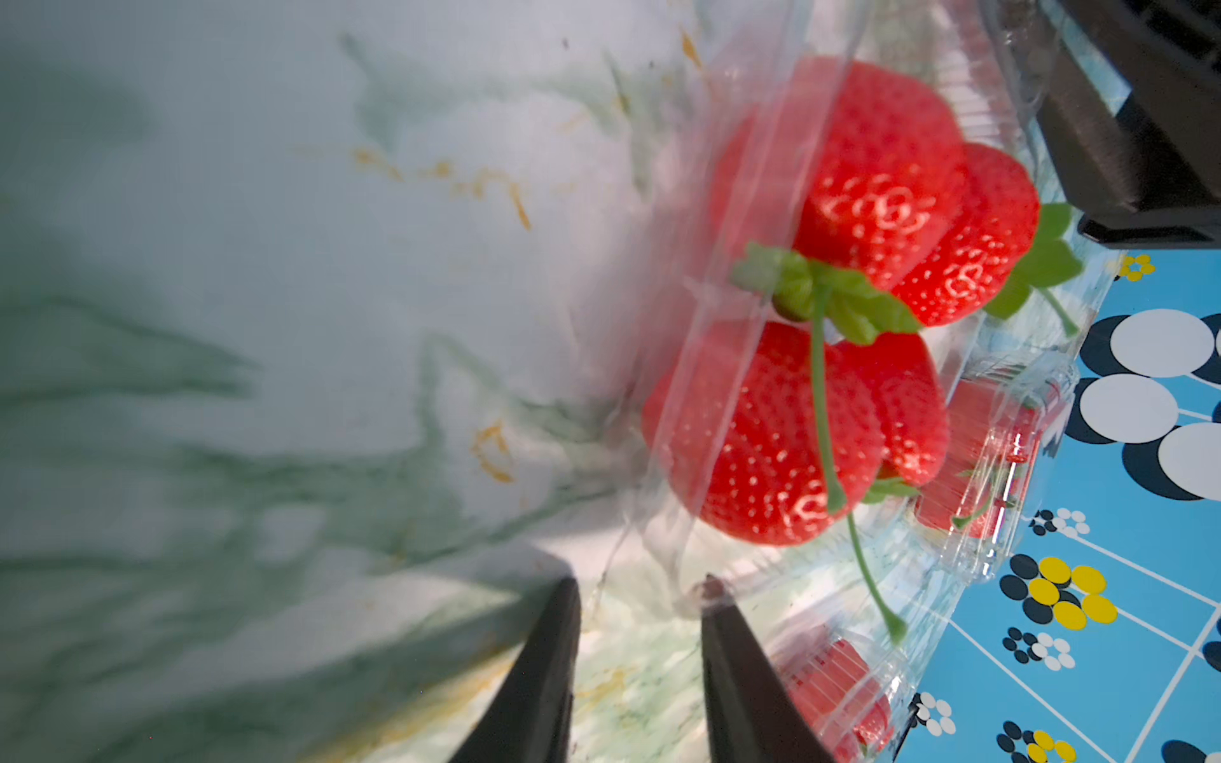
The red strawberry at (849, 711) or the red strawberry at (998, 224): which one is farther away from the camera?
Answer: the red strawberry at (849, 711)
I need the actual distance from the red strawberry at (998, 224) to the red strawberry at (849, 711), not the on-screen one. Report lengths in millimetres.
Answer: approximately 189 mm
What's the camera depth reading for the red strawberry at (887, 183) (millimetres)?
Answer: approximately 73 mm
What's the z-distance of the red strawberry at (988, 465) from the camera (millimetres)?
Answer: approximately 202 mm
